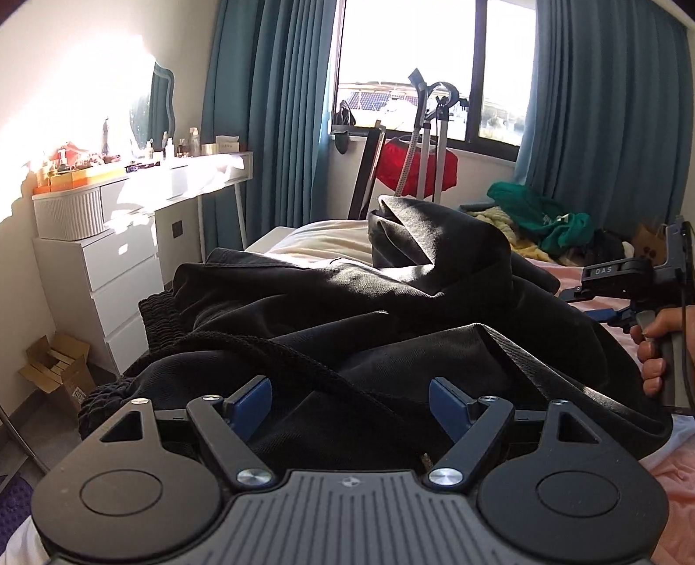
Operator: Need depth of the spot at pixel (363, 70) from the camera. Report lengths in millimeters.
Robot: Around 1734 millimeters.
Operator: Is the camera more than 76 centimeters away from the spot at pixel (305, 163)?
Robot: Yes.
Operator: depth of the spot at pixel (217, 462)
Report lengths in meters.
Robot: 0.063 meters from the camera.
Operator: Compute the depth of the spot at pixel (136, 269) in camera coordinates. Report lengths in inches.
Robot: About 39.9 inches.
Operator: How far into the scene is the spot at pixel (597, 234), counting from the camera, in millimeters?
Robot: 1228 millimeters.
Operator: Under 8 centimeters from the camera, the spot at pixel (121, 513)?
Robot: Yes.
